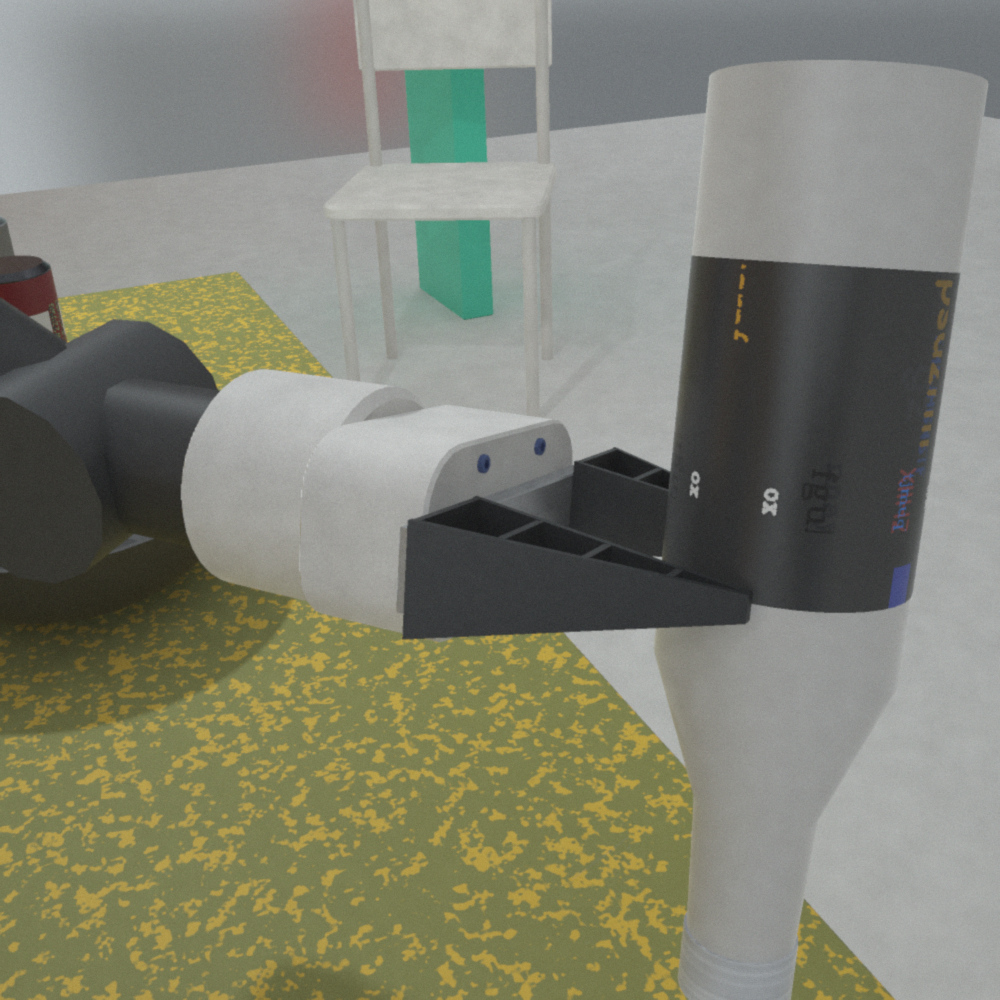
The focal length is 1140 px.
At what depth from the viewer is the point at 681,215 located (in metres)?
3.951

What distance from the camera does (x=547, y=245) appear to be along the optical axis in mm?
2605

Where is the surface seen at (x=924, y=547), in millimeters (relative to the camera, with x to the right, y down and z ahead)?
(703, 79, 1889)

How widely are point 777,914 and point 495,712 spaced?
23.7 centimetres

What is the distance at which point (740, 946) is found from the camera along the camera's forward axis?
289 millimetres

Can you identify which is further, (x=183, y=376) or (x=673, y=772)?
(x=673, y=772)

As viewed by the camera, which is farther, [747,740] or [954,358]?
[954,358]

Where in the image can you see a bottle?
(803, 462)

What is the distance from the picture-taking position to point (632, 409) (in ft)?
8.035

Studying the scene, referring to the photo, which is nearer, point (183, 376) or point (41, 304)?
point (183, 376)

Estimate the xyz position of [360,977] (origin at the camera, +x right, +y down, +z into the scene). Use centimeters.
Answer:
(-4.7, 16.2, 38.7)

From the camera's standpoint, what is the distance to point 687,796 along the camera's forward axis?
46.0cm

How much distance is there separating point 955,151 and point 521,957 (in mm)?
291

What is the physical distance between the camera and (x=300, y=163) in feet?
16.505

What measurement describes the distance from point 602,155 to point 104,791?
4.796 meters

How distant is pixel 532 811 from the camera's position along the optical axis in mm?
455

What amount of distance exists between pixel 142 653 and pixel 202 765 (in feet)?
0.323

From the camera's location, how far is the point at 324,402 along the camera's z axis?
31.7cm
